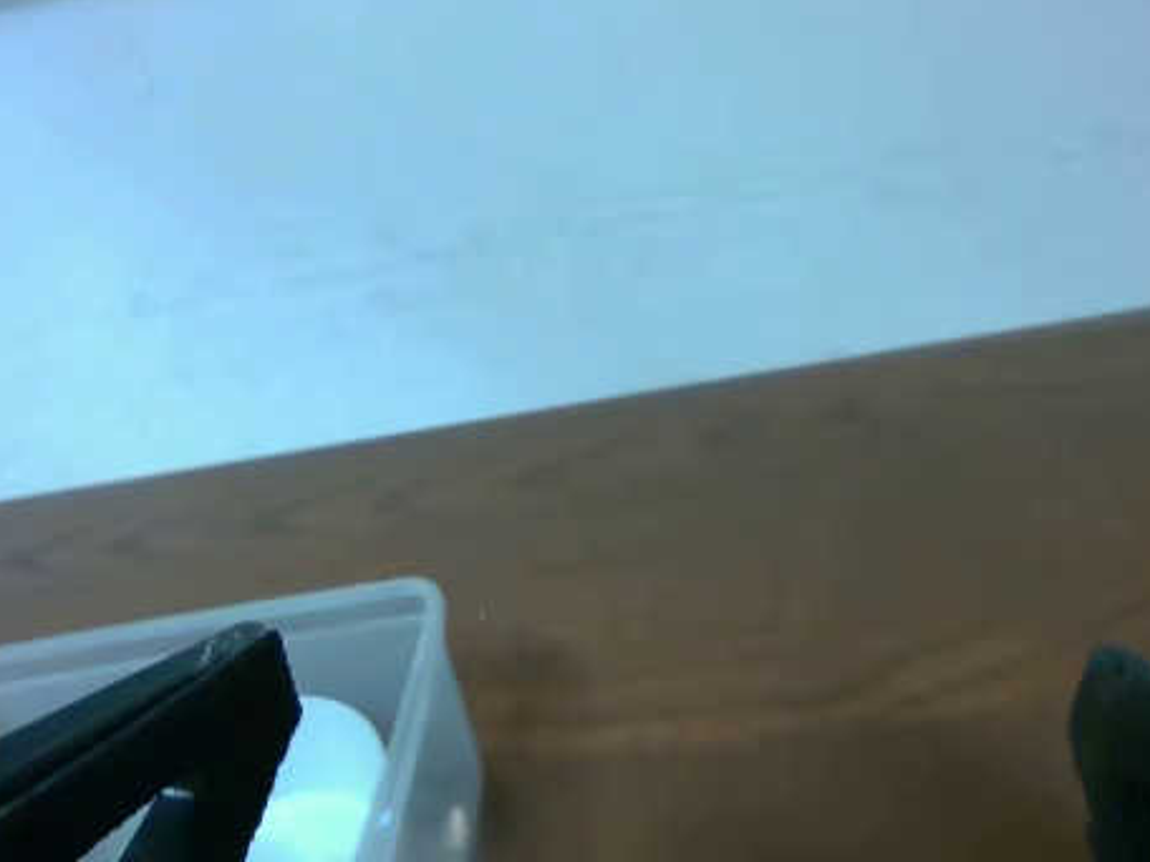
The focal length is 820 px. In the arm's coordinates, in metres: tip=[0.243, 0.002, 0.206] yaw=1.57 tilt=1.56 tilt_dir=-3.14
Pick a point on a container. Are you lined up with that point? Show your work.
Container: at (361, 633)
Going straight down, the gripper lands: below the image
Error right in the image ≈ -0.154 m
Error up in the image ≈ 0.179 m
Image right, in the arm's axes = (cos(yaw), sin(yaw)) = (cos(1.57), sin(1.57)) = (0.001, 1.000)
Image up, in the arm's axes = (-sin(yaw), cos(yaw)) = (-1.000, 0.001)
Move = error right * image right + error up * image up = -0.154 * (0.001, 1.000) + 0.179 * (-1.000, 0.001) = (-0.179, -0.154) m
Target = tip + move = (0.243, 0.002) + (-0.179, -0.154) = (0.064, -0.152) m
Length of the move = sqrt((-0.179)^2 + (-0.154)^2) = 0.236 m
Lined up (within 0.02 m)? 0.236 >= 0.02, so no
